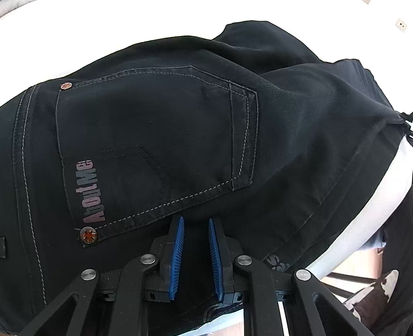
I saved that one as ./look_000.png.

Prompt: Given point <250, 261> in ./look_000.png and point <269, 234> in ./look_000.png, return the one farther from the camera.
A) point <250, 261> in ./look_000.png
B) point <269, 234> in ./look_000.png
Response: B)

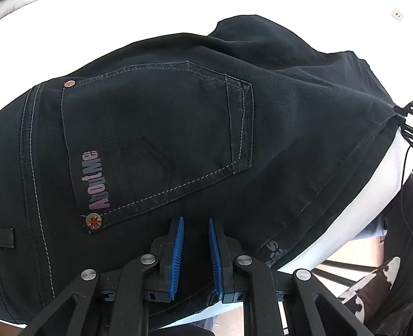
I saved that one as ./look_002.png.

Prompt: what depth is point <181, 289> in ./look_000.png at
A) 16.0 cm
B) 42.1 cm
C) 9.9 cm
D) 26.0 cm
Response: C)

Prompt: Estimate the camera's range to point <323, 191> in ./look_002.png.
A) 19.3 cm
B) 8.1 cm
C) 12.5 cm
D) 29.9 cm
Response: C)

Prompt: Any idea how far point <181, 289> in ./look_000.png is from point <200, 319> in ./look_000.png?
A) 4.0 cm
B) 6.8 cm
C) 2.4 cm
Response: C)

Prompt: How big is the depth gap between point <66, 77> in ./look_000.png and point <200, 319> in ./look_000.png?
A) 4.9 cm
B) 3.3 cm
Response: B)

